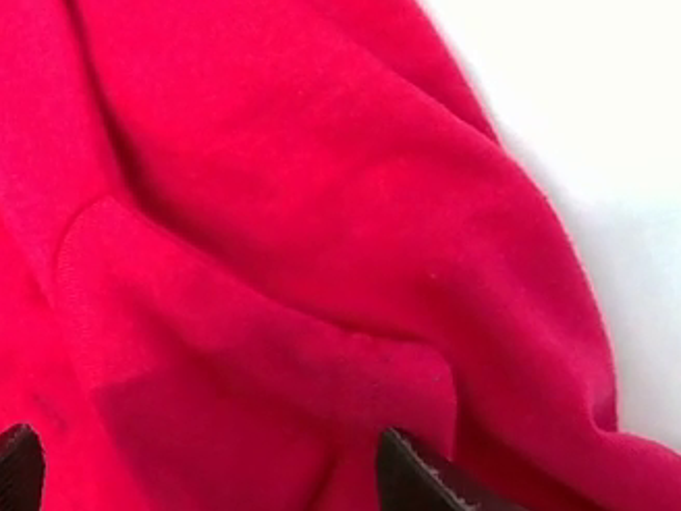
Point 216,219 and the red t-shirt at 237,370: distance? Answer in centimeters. Approximately 3.0 cm.
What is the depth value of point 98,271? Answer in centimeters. 15.3 cm.
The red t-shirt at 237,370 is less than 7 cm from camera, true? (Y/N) N.
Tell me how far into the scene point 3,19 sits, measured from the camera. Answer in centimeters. That's 15.8 cm.
